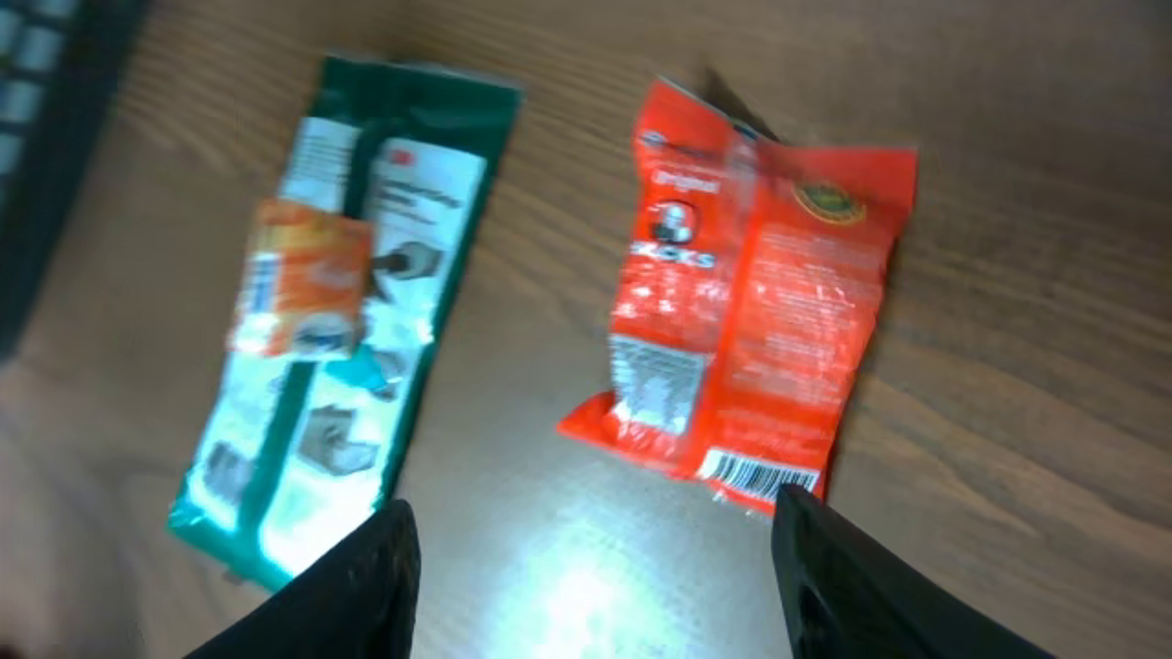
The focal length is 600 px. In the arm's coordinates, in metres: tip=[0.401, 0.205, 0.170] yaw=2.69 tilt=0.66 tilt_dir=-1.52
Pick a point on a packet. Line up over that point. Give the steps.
Packet: at (771, 218)
Spot straight below the gripper: (709, 469)
Error right in the image ≈ 0.025 m
Error up in the image ≈ 0.092 m
Image right, in the arm's axes = (cos(yaw), sin(yaw)) = (cos(2.69), sin(2.69)) = (-0.900, 0.436)
Image up, in the arm's axes = (-sin(yaw), cos(yaw)) = (-0.436, -0.900)
Move = error right * image right + error up * image up = 0.025 * (-0.900, 0.436) + 0.092 * (-0.436, -0.900) = (-0.063, -0.072) m
New position = tip + move = (0.401, 0.205) + (-0.063, -0.072) = (0.338, 0.133) m
Length of the move = sqrt((-0.063)^2 + (-0.072)^2) = 0.096 m
Lined up to begin with (within 0.02 m)? 0.096 >= 0.02, so no
